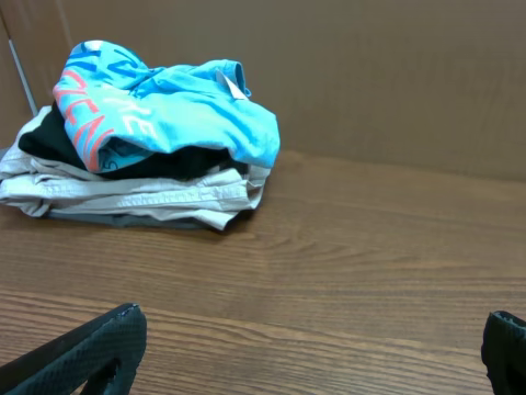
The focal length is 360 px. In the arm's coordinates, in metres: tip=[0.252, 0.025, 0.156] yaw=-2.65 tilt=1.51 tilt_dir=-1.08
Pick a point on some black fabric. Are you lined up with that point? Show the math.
Black fabric: pixel (44, 143)
Spot straight below the gripper: below the image
Gap right in the image ≈ -0.253 m
Gap up in the image ≈ 0.249 m
Image right, in the arm's axes = (cos(yaw), sin(yaw)) = (cos(-2.65), sin(-2.65)) = (-0.882, -0.472)
Image up, in the arm's axes = (-sin(yaw), cos(yaw)) = (0.472, -0.882)
Move = gap right × image right + gap up × image up = -0.253 × (-0.882, -0.472) + 0.249 × (0.472, -0.882) = (0.341, -0.100) m
Goal = tip + move = (0.252, 0.025) + (0.341, -0.100) = (0.593, -0.075) m
Distance to move = √(0.341² + (-0.100)²) = 0.355 m
Lined up (within 0.02 m)? 0.355 ≥ 0.02, so no
